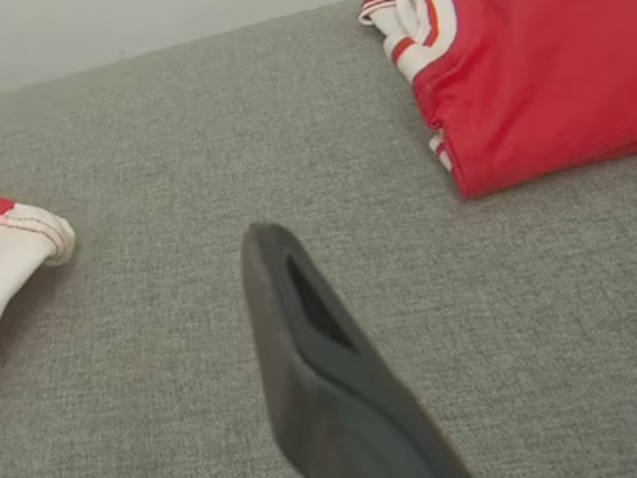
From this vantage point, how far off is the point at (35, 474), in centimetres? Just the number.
19.0
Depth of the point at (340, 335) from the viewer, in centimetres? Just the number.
9.3
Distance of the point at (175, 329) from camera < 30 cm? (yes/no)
yes
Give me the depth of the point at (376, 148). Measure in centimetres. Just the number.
27.3
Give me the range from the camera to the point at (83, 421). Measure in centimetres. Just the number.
20.0
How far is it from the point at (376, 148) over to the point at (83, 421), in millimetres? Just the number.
135
